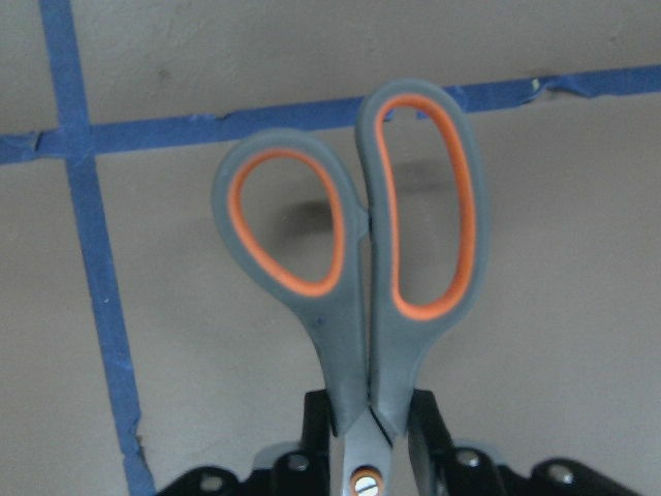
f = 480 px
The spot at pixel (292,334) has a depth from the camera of 0.18 m.
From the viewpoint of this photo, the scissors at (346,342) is 0.13 m away.
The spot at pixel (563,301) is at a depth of 0.19 m.
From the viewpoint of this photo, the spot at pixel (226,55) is 0.17 m away.
